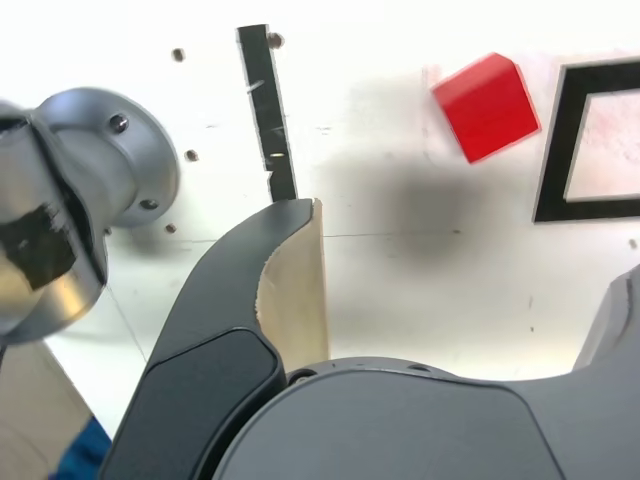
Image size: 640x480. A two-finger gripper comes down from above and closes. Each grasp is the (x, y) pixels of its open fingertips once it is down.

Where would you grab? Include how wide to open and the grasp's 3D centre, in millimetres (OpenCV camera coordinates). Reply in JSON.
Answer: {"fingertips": [[429, 132], [532, 74]], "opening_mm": 63, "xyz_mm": [97, -81, 232]}

